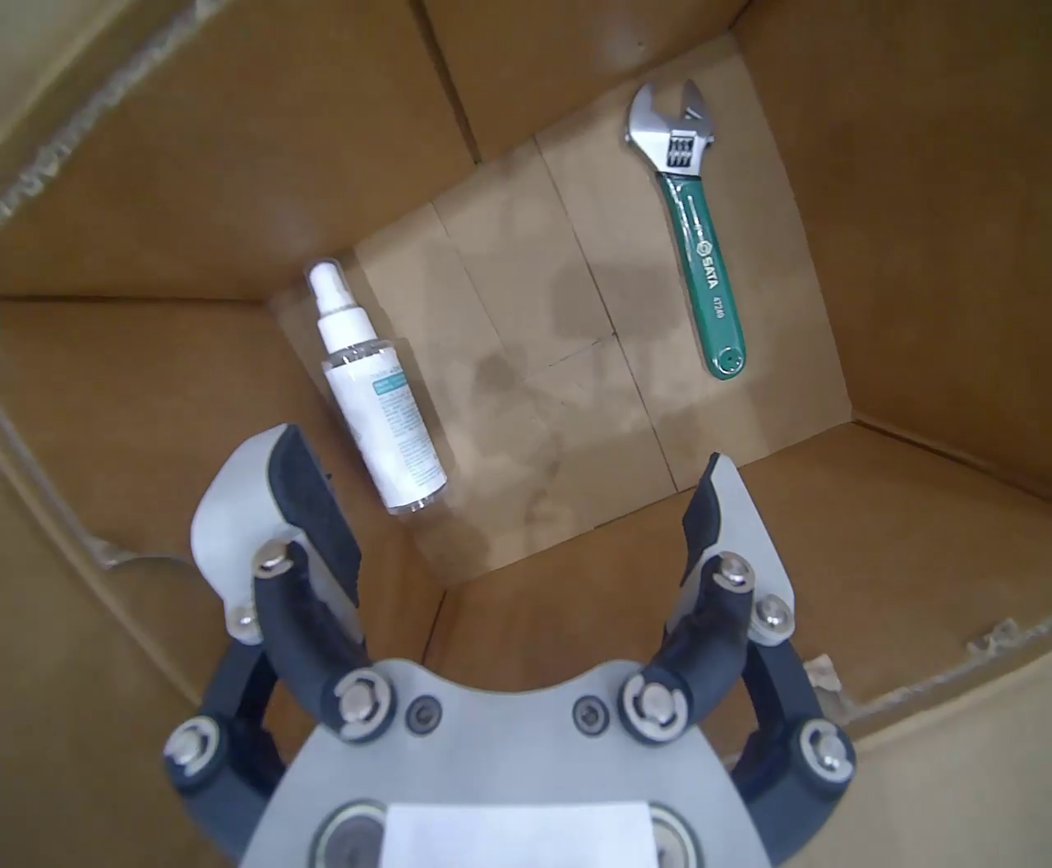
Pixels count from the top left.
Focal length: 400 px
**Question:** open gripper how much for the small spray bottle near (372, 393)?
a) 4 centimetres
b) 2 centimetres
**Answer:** a

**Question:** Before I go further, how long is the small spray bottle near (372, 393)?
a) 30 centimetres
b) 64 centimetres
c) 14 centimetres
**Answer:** c

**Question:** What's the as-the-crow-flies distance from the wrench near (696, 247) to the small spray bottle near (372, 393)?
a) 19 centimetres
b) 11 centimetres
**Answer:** a

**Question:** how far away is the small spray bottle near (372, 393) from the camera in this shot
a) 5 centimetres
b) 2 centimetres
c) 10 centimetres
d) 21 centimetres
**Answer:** d

